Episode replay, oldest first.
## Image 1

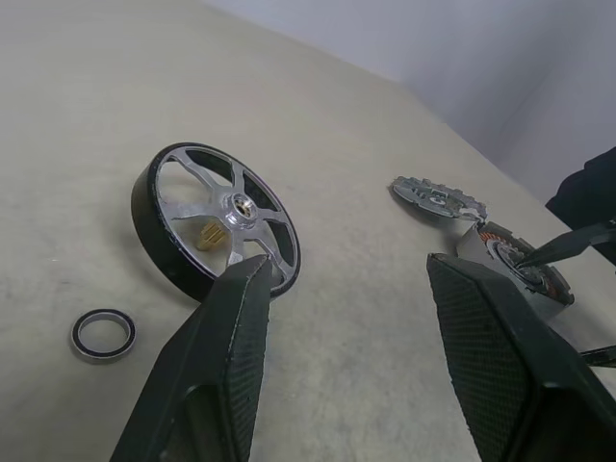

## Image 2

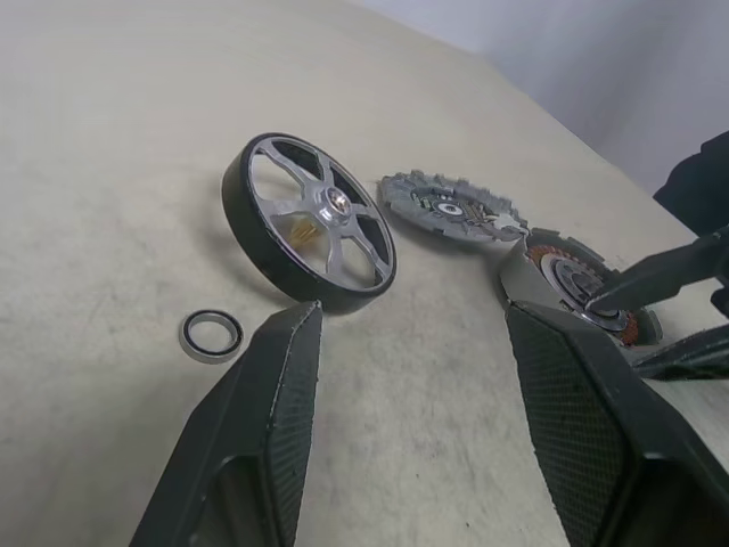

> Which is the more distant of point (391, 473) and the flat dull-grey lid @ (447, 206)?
the flat dull-grey lid @ (447, 206)
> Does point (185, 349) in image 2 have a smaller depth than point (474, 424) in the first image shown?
no
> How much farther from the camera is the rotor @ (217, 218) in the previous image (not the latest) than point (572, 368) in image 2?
9.0 cm
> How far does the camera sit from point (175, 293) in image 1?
approximately 15.9 cm
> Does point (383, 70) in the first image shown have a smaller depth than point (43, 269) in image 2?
no
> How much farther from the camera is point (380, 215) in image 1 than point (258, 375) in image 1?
approximately 22.7 cm
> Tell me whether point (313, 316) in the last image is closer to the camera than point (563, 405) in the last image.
no
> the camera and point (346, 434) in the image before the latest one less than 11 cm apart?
no
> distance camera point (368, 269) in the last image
approximately 21.4 cm
